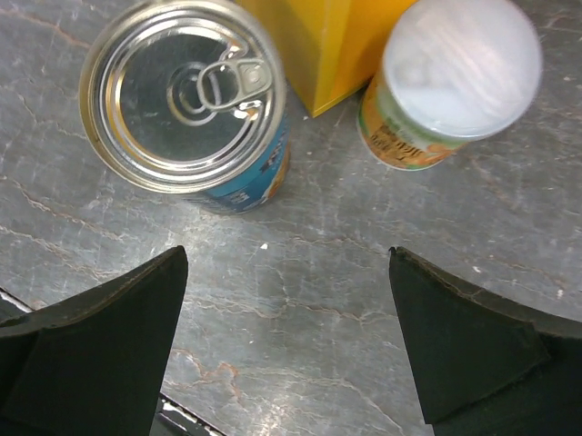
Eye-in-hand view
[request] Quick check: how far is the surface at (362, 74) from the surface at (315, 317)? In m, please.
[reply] 0.165
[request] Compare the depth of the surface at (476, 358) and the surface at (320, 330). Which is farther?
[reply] surface at (320, 330)
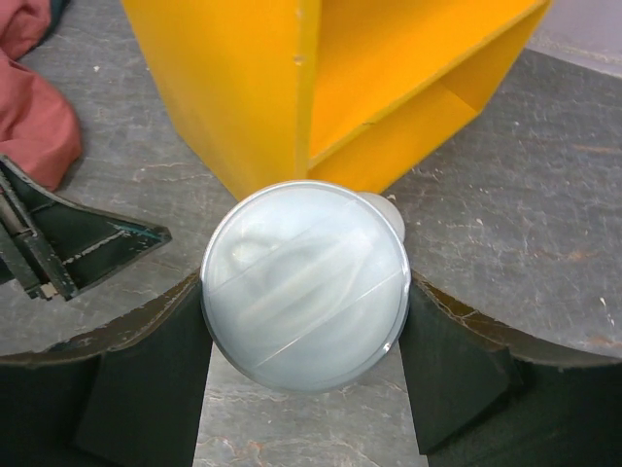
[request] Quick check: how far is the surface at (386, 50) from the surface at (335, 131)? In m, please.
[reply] 0.093
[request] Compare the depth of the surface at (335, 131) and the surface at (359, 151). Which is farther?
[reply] surface at (359, 151)
